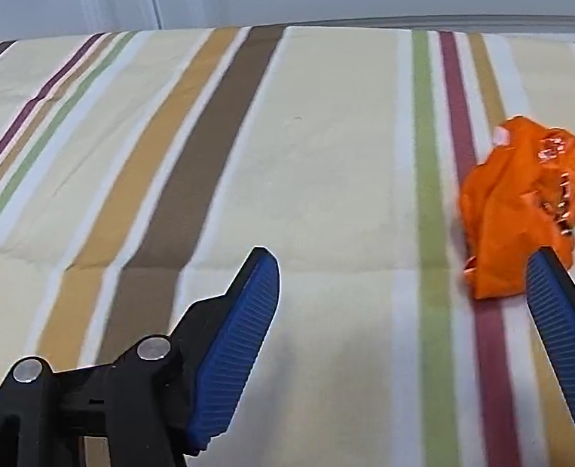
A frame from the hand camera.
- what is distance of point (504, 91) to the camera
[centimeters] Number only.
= 24.7
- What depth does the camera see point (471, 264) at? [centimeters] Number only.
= 15.9
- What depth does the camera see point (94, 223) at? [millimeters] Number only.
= 224
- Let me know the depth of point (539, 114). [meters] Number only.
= 0.229
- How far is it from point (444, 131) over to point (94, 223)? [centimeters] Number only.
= 18.9
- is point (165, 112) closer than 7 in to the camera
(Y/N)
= N
